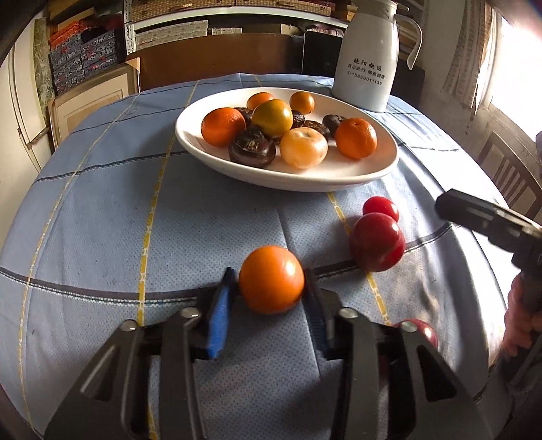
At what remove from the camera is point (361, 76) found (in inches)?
12.81

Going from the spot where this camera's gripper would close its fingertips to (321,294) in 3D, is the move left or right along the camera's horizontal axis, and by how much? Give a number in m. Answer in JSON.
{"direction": "right", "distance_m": 0.025}

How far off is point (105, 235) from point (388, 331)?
0.674 ft

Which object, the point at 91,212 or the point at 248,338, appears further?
the point at 91,212

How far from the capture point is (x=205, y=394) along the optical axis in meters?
0.08

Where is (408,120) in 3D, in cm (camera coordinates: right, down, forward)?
(34.5, -25.2, 37.8)

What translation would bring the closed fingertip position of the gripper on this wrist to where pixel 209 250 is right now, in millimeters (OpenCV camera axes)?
(-40, -16, 10)

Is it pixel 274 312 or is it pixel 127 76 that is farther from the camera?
pixel 127 76

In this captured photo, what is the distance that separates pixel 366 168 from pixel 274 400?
214 mm

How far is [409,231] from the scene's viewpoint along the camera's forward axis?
16.2cm

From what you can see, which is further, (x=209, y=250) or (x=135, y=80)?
(x=135, y=80)

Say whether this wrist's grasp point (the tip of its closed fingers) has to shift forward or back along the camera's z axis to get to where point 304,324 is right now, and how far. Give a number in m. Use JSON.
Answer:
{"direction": "back", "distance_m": 0.018}

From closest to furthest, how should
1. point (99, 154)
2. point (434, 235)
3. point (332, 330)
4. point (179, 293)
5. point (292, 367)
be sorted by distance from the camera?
point (332, 330) < point (292, 367) < point (179, 293) < point (434, 235) < point (99, 154)

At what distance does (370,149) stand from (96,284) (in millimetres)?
277

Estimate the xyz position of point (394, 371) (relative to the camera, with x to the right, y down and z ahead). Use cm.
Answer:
(4.7, 5.5, 5.1)

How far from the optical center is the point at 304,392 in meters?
0.09

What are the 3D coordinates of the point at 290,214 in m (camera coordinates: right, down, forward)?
(0.018, -0.007, 0.165)

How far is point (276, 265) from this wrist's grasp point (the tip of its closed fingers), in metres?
0.04

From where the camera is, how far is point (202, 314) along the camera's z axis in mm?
79

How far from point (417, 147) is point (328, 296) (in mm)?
359

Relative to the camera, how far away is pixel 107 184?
0.18 meters

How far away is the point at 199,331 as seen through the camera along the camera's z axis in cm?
7.1

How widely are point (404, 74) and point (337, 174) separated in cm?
147.0

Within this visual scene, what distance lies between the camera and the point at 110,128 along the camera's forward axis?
0.887 feet

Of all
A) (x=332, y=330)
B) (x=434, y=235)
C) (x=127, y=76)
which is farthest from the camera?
(x=127, y=76)

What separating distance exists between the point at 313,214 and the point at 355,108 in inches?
8.50

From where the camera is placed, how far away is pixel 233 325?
11.0 centimetres
